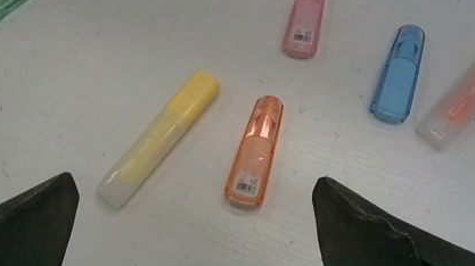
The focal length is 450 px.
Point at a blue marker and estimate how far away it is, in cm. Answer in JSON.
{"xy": [390, 108], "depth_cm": 31.8}
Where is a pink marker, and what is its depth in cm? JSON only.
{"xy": [306, 15], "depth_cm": 35.5}
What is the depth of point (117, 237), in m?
0.308
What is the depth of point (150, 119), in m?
0.342
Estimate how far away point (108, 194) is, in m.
0.315
